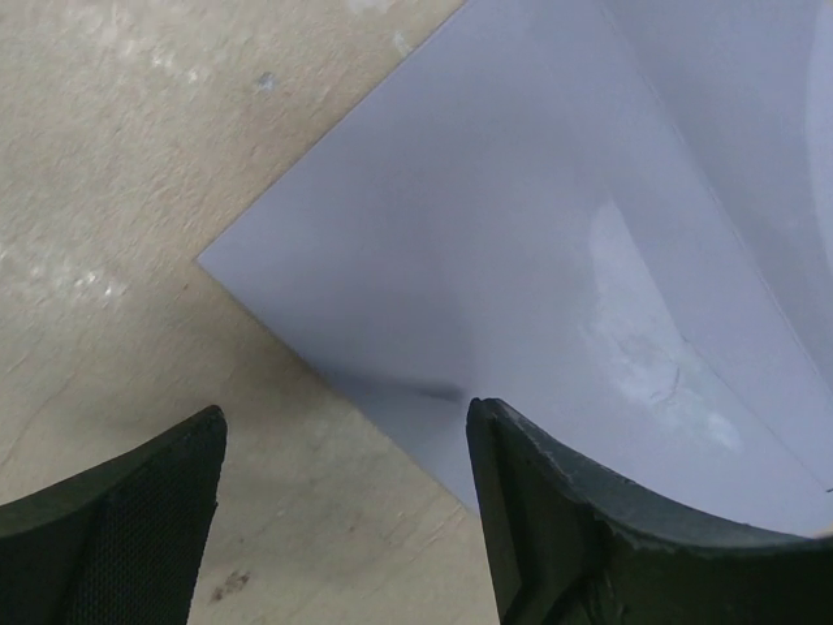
1. Should you shift left or right to be lined up with the envelope?
Right!
